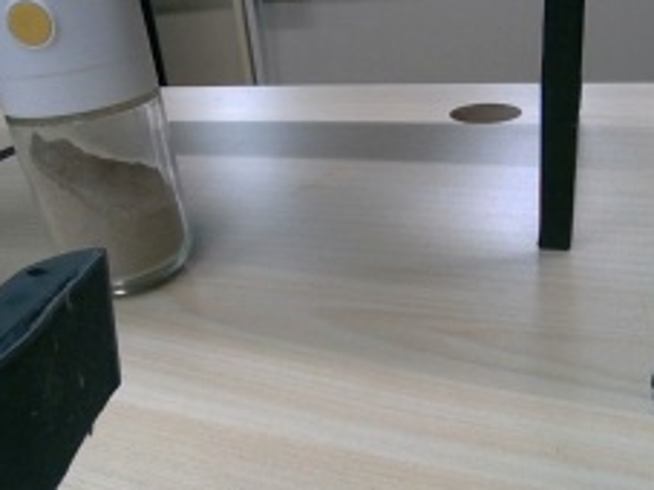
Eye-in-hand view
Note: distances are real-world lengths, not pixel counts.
Prompt: Between the spot at (x=592, y=341) and the spot at (x=473, y=353), what's the distance? A rough figure will do. Use a full sentence.
Response: The direct distance between the spot at (x=592, y=341) and the spot at (x=473, y=353) works out to 5 cm.

Prompt: What's the range from the camera to the spot at (x=136, y=338)? A rough figure will do. Use a full sentence.
Response: The spot at (x=136, y=338) has a depth from the camera of 31 cm.

Prompt: Compare the depth of the spot at (x=246, y=226) and the spot at (x=269, y=344); which is closer to the camera? Use a full sentence.
Response: Between the spot at (x=246, y=226) and the spot at (x=269, y=344), the one closer to the camera is the spot at (x=269, y=344).

Prompt: Ranking the spot at (x=246, y=292) and the spot at (x=592, y=341) by distance from the camera, which comes out farther? Use a full sentence.
Response: Of the spot at (x=246, y=292) and the spot at (x=592, y=341), the more distant from the viewpoint is the spot at (x=246, y=292).

Prompt: Check whether the distance from the camera to the spot at (x=133, y=50) is below 20 cm.
Response: no

Prompt: How distant is the spot at (x=133, y=50) from the spot at (x=269, y=344)? A rough figure will do. Use a full sentence.
Response: From the spot at (x=269, y=344) to the spot at (x=133, y=50) it is 16 cm.

